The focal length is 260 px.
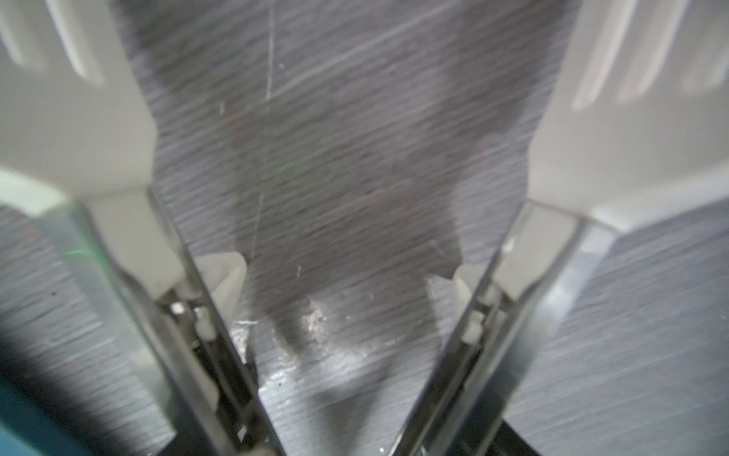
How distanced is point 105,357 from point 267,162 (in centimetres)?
8.9

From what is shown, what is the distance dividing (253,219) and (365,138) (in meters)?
0.041

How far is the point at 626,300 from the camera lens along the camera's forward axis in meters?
0.093

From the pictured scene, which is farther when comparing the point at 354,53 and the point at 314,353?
the point at 314,353

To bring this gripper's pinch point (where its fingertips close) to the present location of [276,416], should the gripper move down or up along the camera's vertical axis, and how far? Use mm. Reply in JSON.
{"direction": "down", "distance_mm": 20}

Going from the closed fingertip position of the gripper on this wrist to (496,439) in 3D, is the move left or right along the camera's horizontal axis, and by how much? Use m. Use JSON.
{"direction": "right", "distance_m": 0.039}

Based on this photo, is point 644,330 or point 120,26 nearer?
point 120,26

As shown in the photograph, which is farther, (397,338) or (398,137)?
(397,338)

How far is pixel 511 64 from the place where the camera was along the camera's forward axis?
2.71 inches

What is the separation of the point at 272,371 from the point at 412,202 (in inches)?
3.04

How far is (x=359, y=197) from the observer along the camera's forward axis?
0.256ft

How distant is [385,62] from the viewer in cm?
6.8

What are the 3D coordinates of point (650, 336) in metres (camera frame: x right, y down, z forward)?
(0.117, 0.038, 0.099)

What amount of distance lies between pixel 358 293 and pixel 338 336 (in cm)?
1.8

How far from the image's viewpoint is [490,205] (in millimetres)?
81

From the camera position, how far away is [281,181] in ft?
0.249

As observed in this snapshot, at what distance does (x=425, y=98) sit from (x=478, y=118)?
0.054 feet

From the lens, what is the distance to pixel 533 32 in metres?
0.067

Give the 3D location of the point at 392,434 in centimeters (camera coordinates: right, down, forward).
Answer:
(1.9, 8.1, 10.9)

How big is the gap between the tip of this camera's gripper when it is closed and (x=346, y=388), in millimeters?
10

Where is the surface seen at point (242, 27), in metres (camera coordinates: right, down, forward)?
(-0.026, -0.048, 0.064)

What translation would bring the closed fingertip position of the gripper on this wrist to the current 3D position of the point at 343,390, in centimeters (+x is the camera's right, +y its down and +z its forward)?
(-0.1, 0.8, 0.6)

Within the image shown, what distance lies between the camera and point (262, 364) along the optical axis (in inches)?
3.76

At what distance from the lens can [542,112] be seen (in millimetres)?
73
